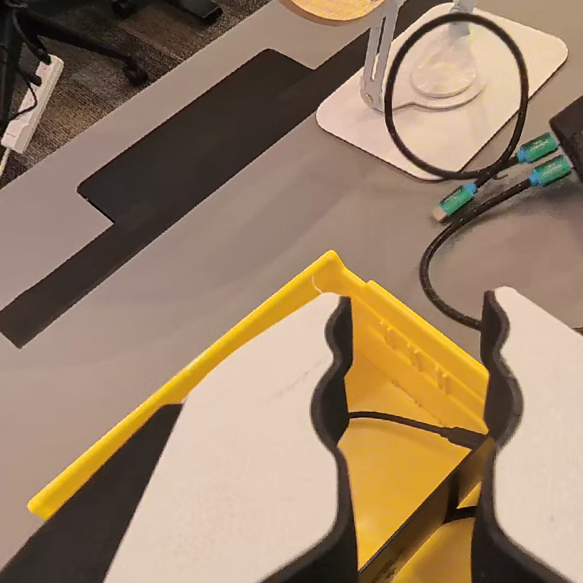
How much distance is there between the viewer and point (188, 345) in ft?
1.579

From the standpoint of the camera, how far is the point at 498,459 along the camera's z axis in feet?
0.246

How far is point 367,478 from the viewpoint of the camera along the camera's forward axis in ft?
1.221

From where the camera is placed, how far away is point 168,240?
1.815ft

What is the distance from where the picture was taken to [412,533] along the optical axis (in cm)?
29.3

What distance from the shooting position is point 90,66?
2.082 metres

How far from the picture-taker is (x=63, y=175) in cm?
64.2
